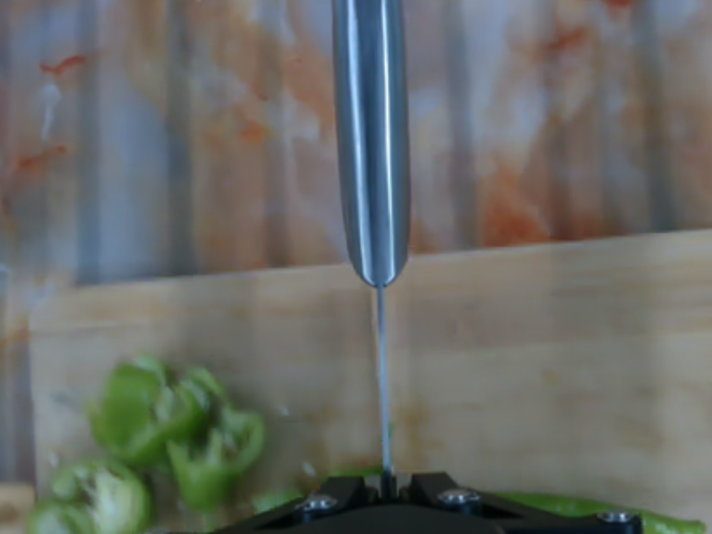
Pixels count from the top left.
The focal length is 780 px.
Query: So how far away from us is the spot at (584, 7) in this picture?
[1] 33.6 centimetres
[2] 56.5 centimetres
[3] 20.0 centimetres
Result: [1] 33.6 centimetres
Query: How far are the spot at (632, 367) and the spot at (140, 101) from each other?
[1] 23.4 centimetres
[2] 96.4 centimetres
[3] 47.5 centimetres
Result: [1] 23.4 centimetres
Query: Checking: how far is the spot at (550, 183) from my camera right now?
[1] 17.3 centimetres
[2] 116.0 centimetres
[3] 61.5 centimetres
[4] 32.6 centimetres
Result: [4] 32.6 centimetres
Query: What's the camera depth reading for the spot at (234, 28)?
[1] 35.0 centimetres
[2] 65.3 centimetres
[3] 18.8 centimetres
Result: [1] 35.0 centimetres
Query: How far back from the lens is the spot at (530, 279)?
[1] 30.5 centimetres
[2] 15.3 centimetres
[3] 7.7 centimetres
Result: [1] 30.5 centimetres
